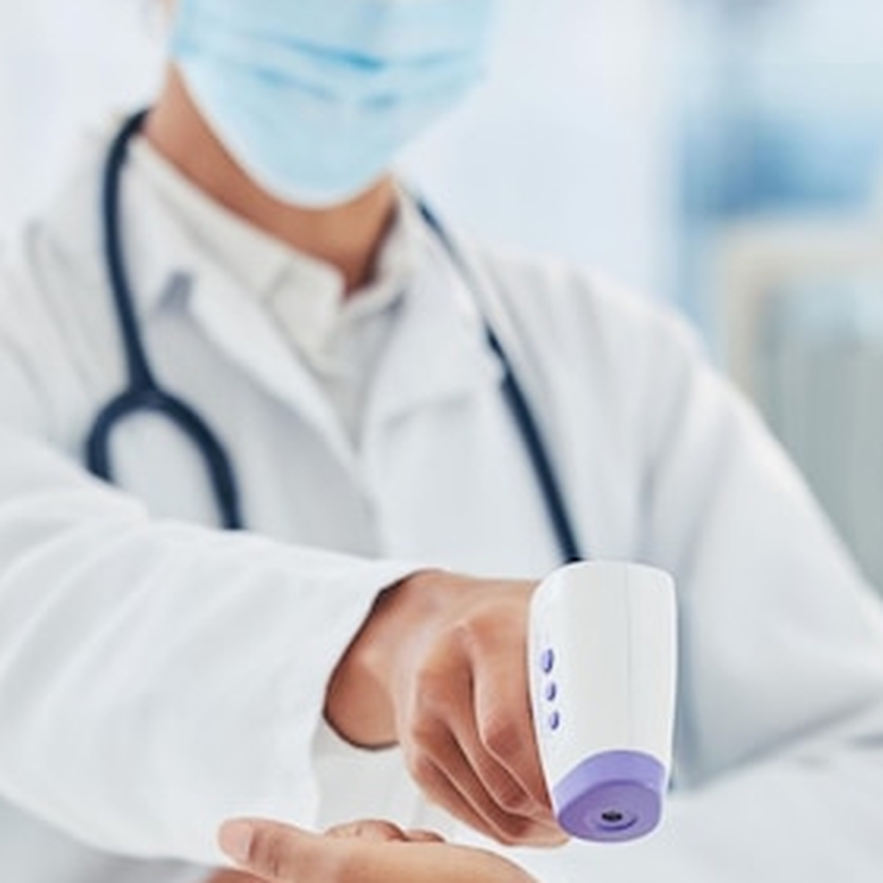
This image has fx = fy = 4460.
The real width of the stethoscope is roughly 0.7 feet.
